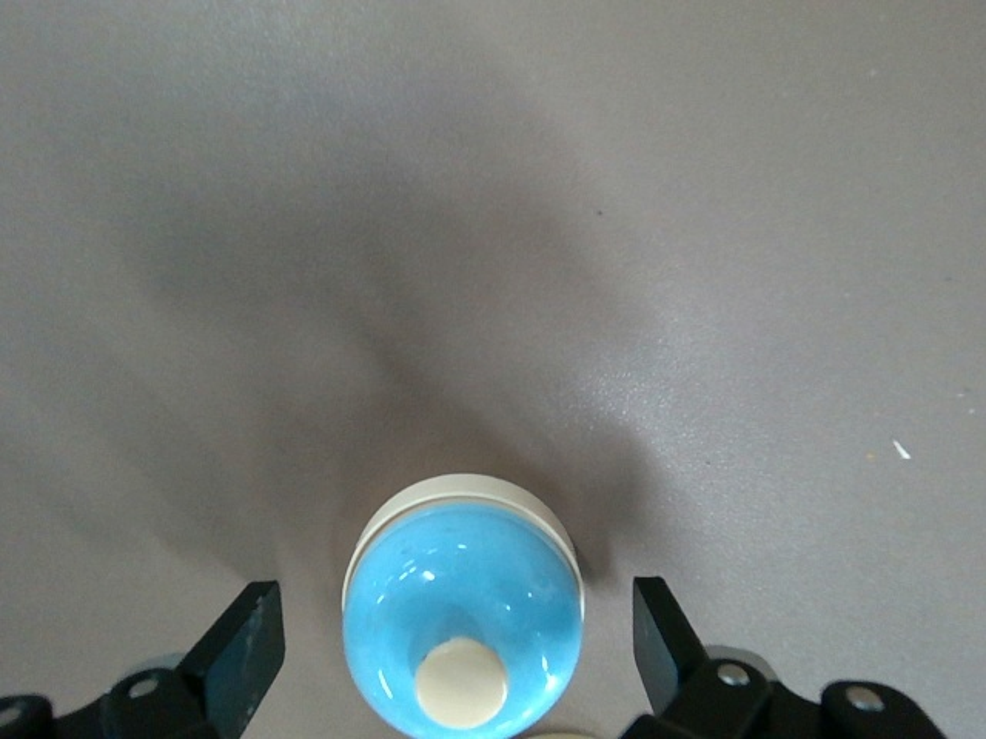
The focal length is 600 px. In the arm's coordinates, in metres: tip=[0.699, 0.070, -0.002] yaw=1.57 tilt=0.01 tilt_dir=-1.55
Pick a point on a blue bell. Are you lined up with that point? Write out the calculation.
Blue bell: pixel (462, 610)
Going straight down, the gripper lands at: (457, 588)
Gap right in the image ≈ 0.005 m
Gap up in the image ≈ 0.016 m (measured in the arm's xy plane; from this camera angle, the point appears below the landing spot)
Image right, in the arm's axes = (cos(yaw), sin(yaw)) = (cos(1.57), sin(1.57)) = (0.001, 1.000)
Image up, in the arm's axes = (-sin(yaw), cos(yaw)) = (-1.000, 0.001)
Move = gap right * image right + gap up * image up = 0.005 * (0.001, 1.000) + 0.016 * (-1.000, 0.001) = (-0.016, 0.005) m
New position = tip + move = (0.699, 0.070) + (-0.016, 0.005) = (0.683, 0.075) m
Distance to move = sqrt((-0.016)^2 + 0.005^2) = 0.017 m
Lined up (within 0.02 m)? 0.017 < 0.02, so yes
